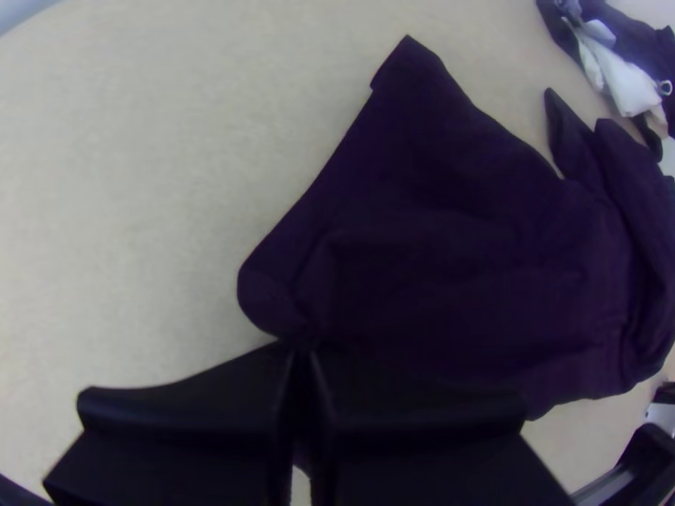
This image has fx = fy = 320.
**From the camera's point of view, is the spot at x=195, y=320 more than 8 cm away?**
yes

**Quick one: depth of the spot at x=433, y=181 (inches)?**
8.0 in

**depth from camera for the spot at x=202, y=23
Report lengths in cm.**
19.2 cm

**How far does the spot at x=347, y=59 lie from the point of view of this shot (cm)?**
21.0 cm

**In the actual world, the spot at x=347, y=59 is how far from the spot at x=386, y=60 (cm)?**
3.2 cm

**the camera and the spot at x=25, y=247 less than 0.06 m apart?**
no

